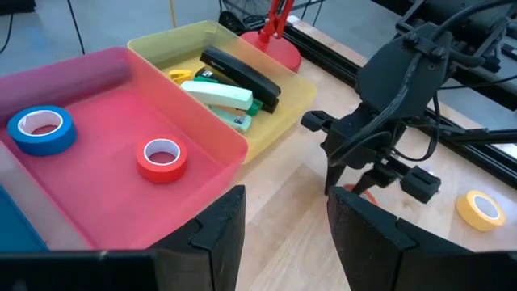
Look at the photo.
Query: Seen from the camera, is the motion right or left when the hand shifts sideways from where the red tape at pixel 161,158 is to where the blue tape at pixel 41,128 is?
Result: Left.
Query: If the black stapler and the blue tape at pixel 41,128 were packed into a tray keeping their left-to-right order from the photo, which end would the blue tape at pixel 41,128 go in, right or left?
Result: Left.
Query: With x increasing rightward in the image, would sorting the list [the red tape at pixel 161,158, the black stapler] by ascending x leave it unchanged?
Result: Yes.
